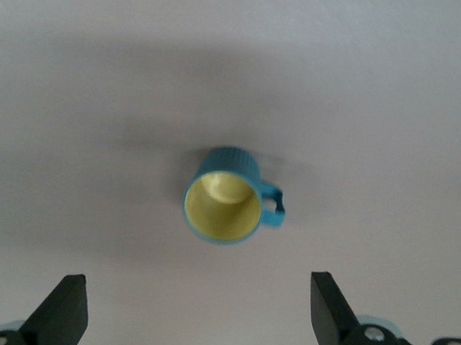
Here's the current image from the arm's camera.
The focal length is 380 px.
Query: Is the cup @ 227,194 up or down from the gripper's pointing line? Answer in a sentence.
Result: It's down.
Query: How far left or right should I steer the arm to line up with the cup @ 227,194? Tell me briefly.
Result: Close to 17 millimetres to the right.
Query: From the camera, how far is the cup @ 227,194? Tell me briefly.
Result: Roughly 479 millimetres from the viewpoint.
